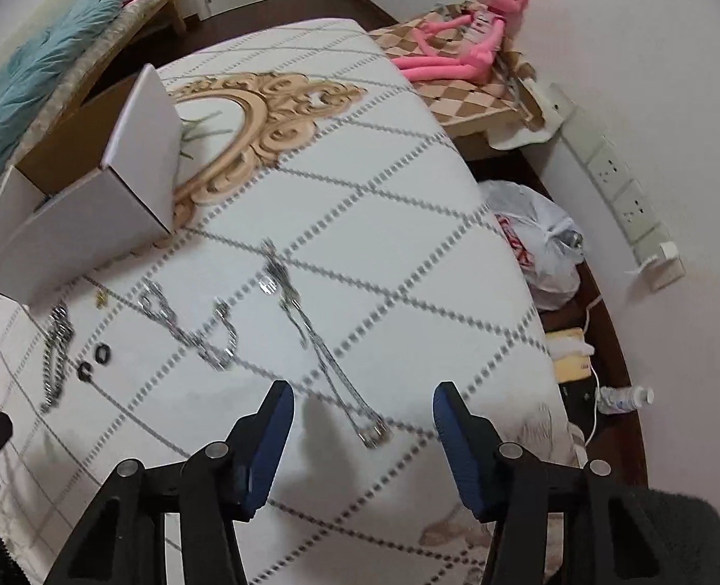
Query: What's the difference between how far the surface at (562, 109) is and how far the surface at (469, 559) is from the camera? Round it. Use a full sentence.
Result: The depth offset of the surface at (562, 109) relative to the surface at (469, 559) is 0.36 meters.
Query: Order the surface at (345, 457) and the surface at (370, 214) by distance to the camera: which is closest? Use a full sentence.
Result: Between the surface at (345, 457) and the surface at (370, 214), the one that comes first in depth is the surface at (345, 457).
Query: Work out how far the surface at (440, 182) is from the surface at (503, 272). Round it. Use a full sentence.
Result: The vector from the surface at (440, 182) to the surface at (503, 272) has a length of 0.07 meters.
Query: What's the camera's distance to the surface at (440, 182)? Round it. Use a full sentence.
Result: The distance between the lens and the surface at (440, 182) is 0.18 meters.
Query: Between the surface at (469, 559) and the surface at (562, 109), how far is it? Round it. Use a full sentence.
Result: Going straight from the surface at (562, 109) to the surface at (469, 559) covers 0.70 meters.
Query: How far into the scene is the surface at (174, 242), counting from the camera? Round it. Use a full sentence.
Result: From the look of it, the surface at (174, 242) is 0.17 meters from the camera.
Query: Find the distance between the surface at (503, 272) and the camera. Round it. Use a full sentence.
Result: The range from the camera to the surface at (503, 272) is 0.16 meters.
